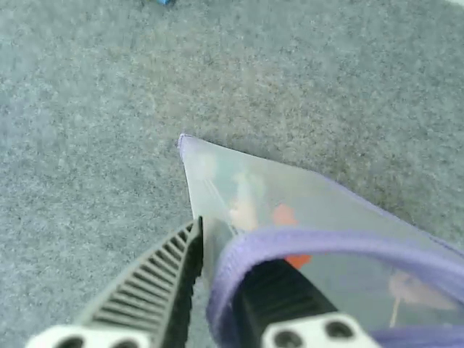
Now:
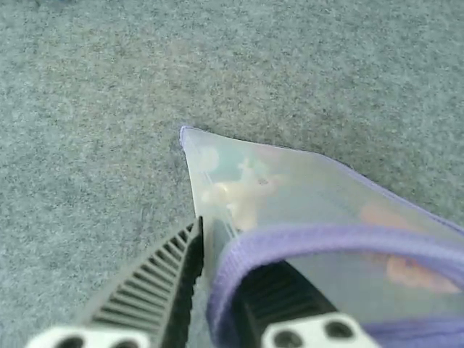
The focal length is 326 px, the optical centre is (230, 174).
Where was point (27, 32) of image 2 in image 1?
[128, 27]
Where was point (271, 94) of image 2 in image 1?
[343, 128]
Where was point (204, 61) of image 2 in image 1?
[285, 85]
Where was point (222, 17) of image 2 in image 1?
[309, 48]
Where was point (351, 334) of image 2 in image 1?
on the gripper
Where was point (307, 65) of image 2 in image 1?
[383, 107]
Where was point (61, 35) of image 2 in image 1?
[158, 36]
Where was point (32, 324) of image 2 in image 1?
[80, 298]
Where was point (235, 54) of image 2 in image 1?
[315, 83]
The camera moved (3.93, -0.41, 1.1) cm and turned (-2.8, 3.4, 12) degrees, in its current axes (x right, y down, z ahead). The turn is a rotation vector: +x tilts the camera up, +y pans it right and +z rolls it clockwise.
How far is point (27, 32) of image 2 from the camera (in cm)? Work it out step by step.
In image 1: (128, 27)
Lens distortion: small
With the camera's turn undone = (128, 27) rotated by (2.8, -3.4, -12) degrees = (72, 32)
Shift in x = 72 − 27 = 45 px
Pixels from centre = 72 − 230 = -158 px
Depth = (focal length × move right − pixels from centre × move ahead) / shift = (326 × 3.93 − (-158) × 1.1) / 45 = (1281.18 − (-173.8)) / 45 = 1454.98 / 45 = 32.3 cm
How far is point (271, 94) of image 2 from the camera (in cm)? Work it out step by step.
In image 1: (343, 128)
Lens distortion: small
With the camera's turn undone = (343, 128) rotated by (2.8, -3.4, -12) degrees = (309, 92)
Shift in x = 309 − 271 = 38 px
Pixels from centre = 309 − 230 = 79 px
Depth = (focal length × move right − pixels from centre × move ahead) / shift = (326 × 3.93 − 79 × 1.1) / 38 = (1281.18 − 86.9) / 38 = 1194.28 / 38 = 31.4 cm
